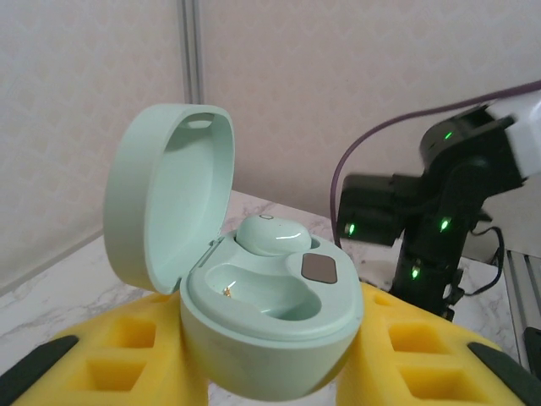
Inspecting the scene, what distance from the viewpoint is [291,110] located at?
28.74 inches

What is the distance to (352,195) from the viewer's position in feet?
1.074

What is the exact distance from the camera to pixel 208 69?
2.553 feet

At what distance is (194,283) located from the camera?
6.7 cm

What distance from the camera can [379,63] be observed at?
1.996 ft

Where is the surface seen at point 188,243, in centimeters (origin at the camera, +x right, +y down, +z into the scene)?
(-2.2, 1.1, 9.1)

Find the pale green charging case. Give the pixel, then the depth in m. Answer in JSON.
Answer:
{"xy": [270, 338], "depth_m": 0.054}

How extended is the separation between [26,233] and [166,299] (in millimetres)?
606

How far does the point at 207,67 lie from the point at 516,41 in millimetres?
599

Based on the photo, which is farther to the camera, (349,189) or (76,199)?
(76,199)

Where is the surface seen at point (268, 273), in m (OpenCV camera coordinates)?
(0.000, 0.016, 0.074)

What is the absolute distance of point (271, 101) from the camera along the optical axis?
2.431 ft

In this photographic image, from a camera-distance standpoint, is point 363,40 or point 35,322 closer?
point 35,322

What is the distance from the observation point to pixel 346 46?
622mm

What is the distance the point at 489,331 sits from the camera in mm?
477

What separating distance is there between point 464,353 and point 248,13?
751 mm

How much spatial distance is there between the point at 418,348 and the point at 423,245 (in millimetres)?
280

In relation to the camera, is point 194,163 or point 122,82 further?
point 122,82
